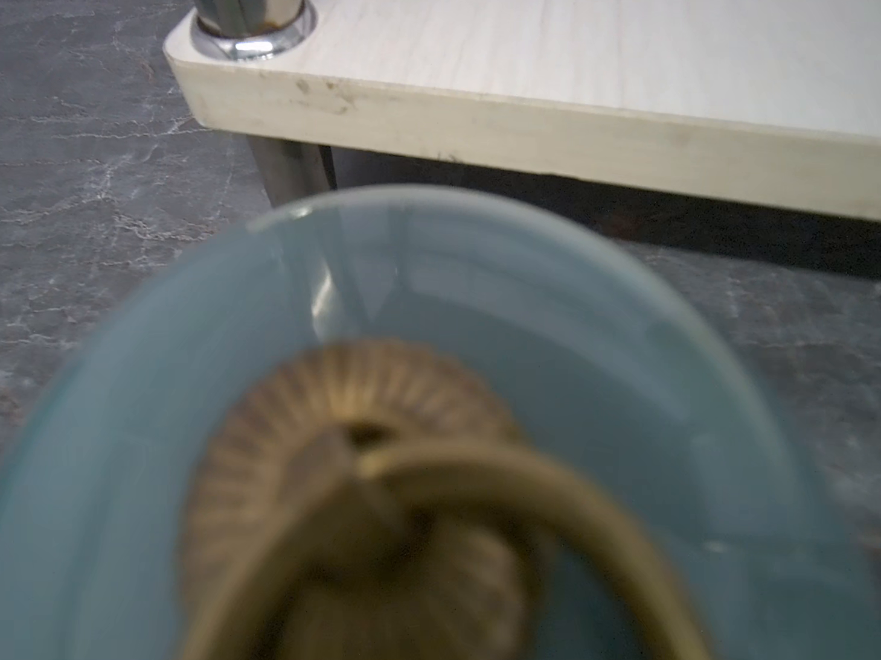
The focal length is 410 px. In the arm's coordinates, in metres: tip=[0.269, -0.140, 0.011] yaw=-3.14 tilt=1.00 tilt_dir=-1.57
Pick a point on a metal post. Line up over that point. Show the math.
Metal post: pixel (254, 19)
Where the gripper would land: (386, 571)
Error right in the picture ≈ -0.029 m
Error up in the picture ≈ 0.100 m
Picture right, in the arm's axes = (cos(yaw), sin(yaw)) = (cos(-3.14), sin(-3.14)) = (-1.000, -0.002)
Picture up, in the arm's axes = (-sin(yaw), cos(yaw)) = (0.002, -1.000)
Move = error right × picture right + error up × picture up = -0.029 × (-1.000, -0.002) + 0.100 × (0.002, -1.000) = (0.029, -0.100) m
Goal = tip + move = (0.269, -0.140) + (0.029, -0.100) = (0.298, -0.240) m
Length of the move = √(0.029² + (-0.100)²) = 0.104 m
Lined up before the move (within 0.02 m)? 0.104 ≥ 0.02, so no
